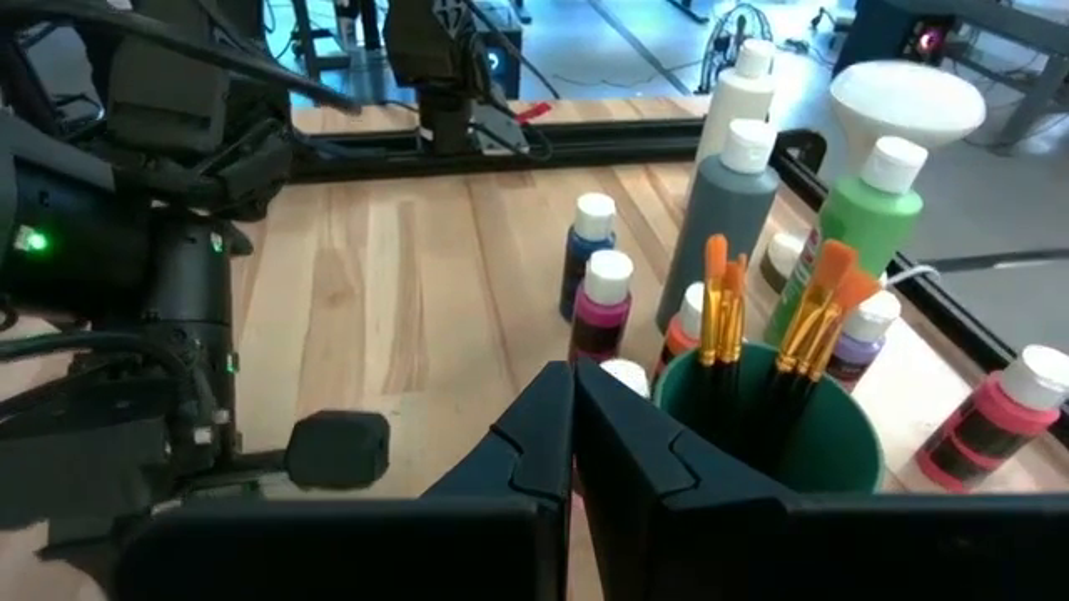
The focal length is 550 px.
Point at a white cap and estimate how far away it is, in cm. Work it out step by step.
Position in the image: (892, 166)
Edge pixels: (881, 188), (905, 141)
Apparent span = √((905 − 881)² + (188 − 141)²) = 53 px
Physical span ≈ 2.9 cm
Distance = focal length × physical span ÷ apparent span = 550 × 2.9 ÷ 53 = 30.1 cm
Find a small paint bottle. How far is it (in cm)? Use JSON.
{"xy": [1011, 408], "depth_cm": 28.2}
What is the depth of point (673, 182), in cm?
59.0
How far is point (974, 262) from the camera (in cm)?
193.0
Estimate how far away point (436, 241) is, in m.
0.489
